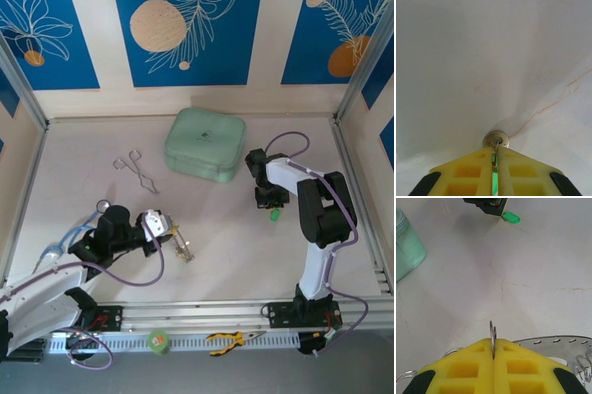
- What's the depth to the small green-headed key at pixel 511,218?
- 403 mm
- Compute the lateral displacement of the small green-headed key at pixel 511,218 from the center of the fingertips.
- Right: 39 mm
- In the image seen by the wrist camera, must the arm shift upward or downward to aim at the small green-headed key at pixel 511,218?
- Up
